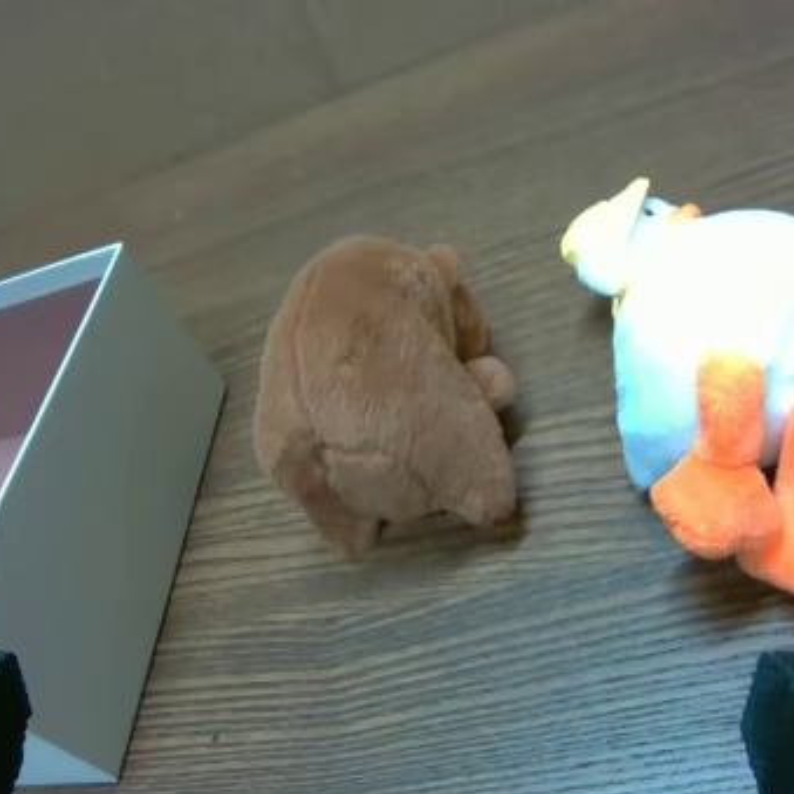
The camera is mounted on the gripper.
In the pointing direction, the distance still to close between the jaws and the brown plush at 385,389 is 14 cm.
